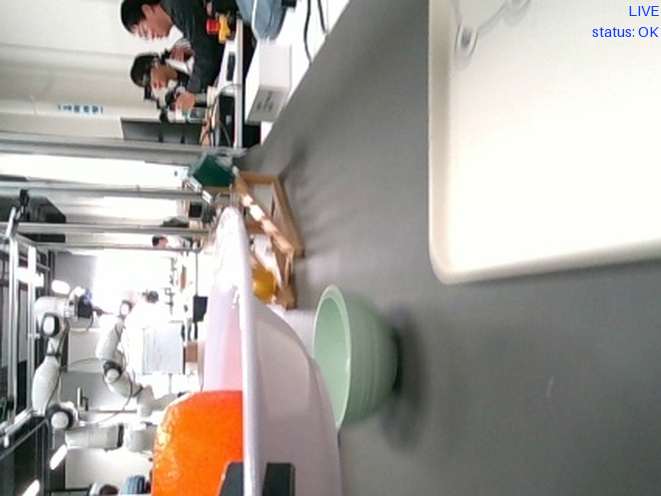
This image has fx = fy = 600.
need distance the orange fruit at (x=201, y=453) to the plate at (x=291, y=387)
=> A string stretched from the orange fruit at (x=201, y=453) to the plate at (x=291, y=387) would measure 5.9cm.
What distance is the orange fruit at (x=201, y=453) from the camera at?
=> In this image, the depth of the orange fruit at (x=201, y=453) is roughly 21.5cm.
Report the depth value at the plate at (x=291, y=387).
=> Relative to the camera, the plate at (x=291, y=387) sits at a depth of 18.1cm.
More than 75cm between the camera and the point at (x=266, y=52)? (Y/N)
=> Y
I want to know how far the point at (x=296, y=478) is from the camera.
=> In this image, the depth of the point at (x=296, y=478) is roughly 15.3cm.
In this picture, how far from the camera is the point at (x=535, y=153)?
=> Relative to the camera, the point at (x=535, y=153) sits at a depth of 35.4cm.
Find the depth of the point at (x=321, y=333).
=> Measured from the camera, the point at (x=321, y=333) is 62.0cm away.
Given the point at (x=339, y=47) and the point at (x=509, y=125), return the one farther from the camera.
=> Between the point at (x=339, y=47) and the point at (x=509, y=125), the object deeper in the scene is the point at (x=339, y=47).
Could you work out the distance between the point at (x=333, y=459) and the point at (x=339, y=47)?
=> Between the point at (x=333, y=459) and the point at (x=339, y=47), the distance is 68.2cm.
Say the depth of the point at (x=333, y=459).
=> The z-distance from the camera to the point at (x=333, y=459) is 17.9cm.
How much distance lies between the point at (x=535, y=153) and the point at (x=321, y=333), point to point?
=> The point at (x=535, y=153) and the point at (x=321, y=333) are 32.6cm apart.
